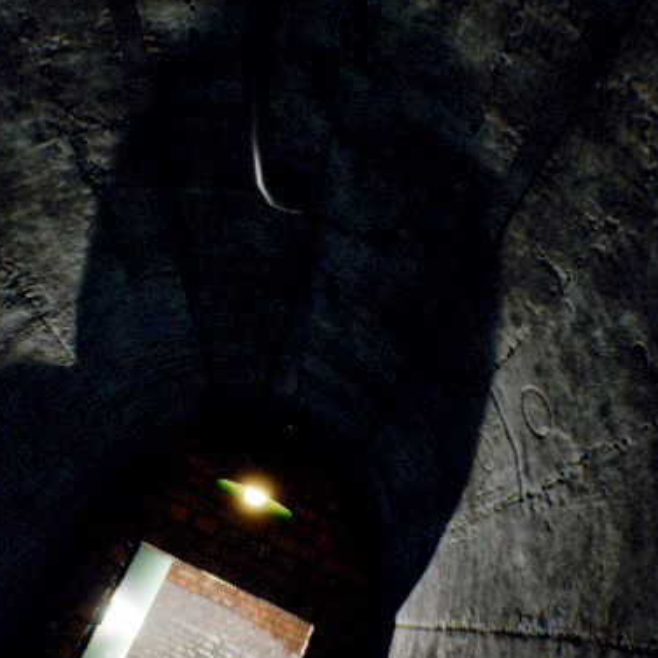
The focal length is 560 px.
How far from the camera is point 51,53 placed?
45.8 inches

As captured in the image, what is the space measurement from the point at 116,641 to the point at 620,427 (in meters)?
3.42

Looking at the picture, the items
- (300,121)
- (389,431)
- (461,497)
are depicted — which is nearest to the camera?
(300,121)

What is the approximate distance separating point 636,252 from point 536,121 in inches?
10.9

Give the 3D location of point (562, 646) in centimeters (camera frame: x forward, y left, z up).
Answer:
(107, -44, -61)

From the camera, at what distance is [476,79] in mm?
1071

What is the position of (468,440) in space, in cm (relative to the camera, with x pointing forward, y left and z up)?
(171, -41, -34)

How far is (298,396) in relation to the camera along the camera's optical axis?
2.90m

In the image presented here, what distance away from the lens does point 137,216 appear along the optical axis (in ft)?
5.41

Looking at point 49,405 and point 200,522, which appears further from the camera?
point 200,522

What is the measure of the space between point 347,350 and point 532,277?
1.07m

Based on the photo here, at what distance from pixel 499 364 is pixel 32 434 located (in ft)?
5.80

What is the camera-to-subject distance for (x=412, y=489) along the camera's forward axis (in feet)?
7.67

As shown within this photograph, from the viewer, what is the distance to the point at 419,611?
2109 mm

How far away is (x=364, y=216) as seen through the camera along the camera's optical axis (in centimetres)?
154

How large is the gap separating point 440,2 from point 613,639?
1104 millimetres

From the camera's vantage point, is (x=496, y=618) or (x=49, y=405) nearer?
(x=496, y=618)

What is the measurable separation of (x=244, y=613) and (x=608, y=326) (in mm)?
7305

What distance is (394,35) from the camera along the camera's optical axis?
3.62 feet

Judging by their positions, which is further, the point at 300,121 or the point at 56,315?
the point at 56,315

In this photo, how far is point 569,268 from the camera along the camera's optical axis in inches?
43.8

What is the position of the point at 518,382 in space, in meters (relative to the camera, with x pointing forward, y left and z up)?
(1.37, -0.44, -0.13)

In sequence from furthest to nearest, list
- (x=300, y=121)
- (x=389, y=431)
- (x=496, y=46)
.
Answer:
(x=389, y=431), (x=300, y=121), (x=496, y=46)
